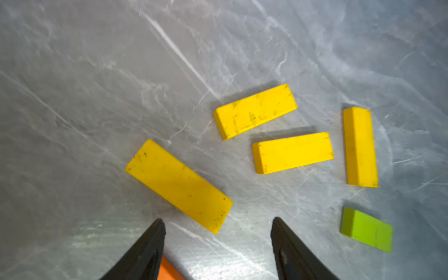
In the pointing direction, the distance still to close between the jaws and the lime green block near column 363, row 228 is 5.0 cm.
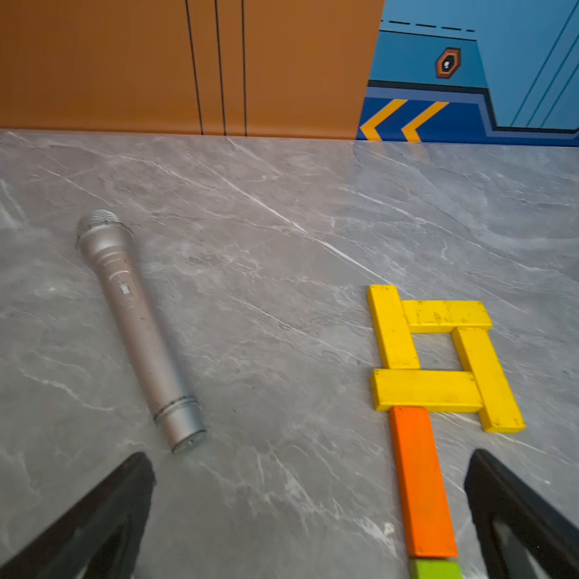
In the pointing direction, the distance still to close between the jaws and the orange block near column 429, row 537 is 5.7 cm.
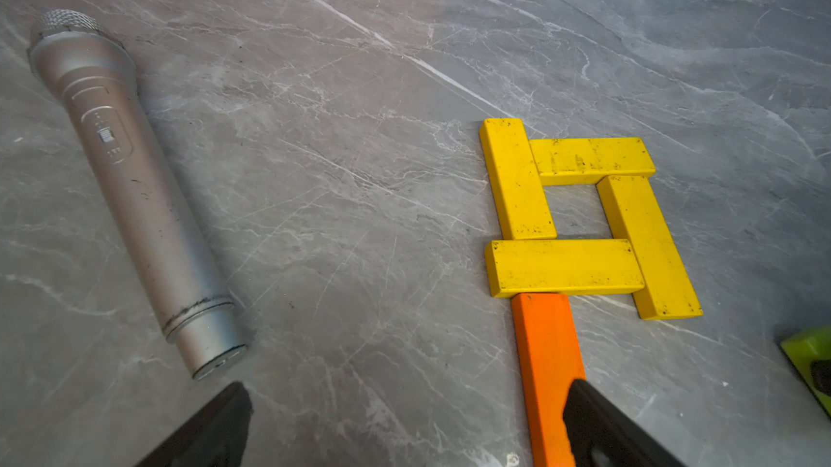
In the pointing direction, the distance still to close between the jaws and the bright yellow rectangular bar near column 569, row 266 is 9.8 cm.
